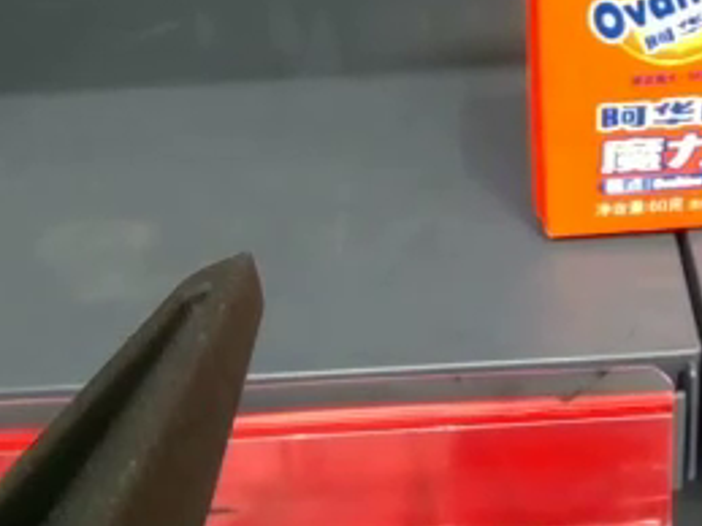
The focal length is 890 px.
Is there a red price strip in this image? Yes
